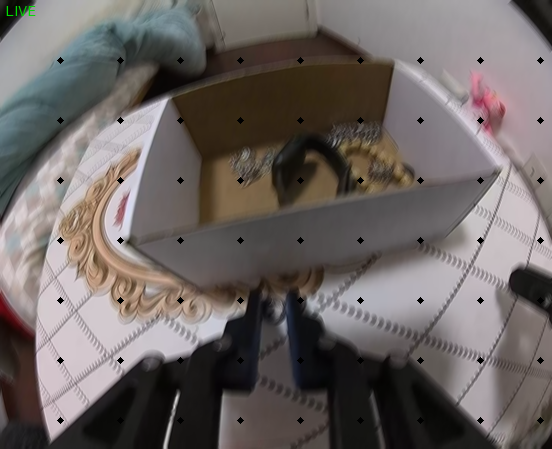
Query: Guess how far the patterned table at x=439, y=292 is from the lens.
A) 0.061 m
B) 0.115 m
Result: B
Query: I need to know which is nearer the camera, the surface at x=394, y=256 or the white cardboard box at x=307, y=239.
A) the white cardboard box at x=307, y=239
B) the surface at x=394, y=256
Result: A
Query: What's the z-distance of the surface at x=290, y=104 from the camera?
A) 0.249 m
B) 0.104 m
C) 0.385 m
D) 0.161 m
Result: D
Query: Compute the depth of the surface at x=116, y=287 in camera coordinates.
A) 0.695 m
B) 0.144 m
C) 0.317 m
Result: B
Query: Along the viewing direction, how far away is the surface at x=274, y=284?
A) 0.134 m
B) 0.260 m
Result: A
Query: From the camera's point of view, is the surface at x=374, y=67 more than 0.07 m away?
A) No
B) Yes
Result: B
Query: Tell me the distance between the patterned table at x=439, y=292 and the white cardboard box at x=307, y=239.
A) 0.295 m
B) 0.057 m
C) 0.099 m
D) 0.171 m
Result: C
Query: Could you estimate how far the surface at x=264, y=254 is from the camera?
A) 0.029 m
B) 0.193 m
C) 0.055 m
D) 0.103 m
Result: D
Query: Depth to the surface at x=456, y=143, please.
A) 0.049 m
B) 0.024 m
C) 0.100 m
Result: C
